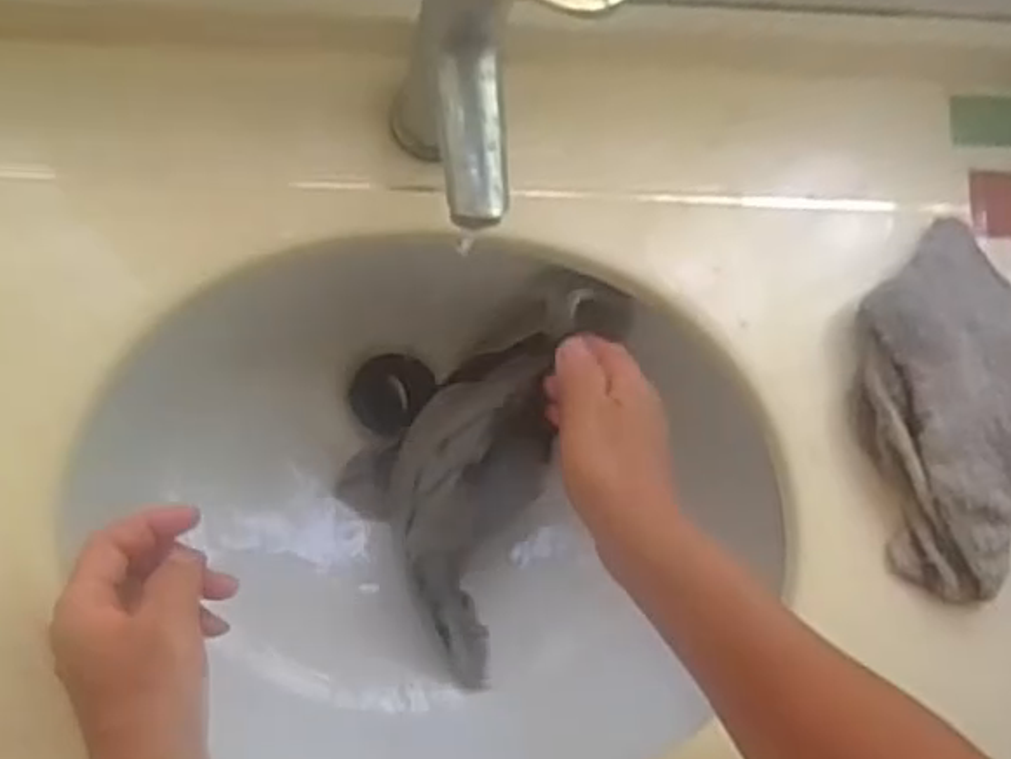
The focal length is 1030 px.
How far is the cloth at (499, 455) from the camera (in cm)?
66.4
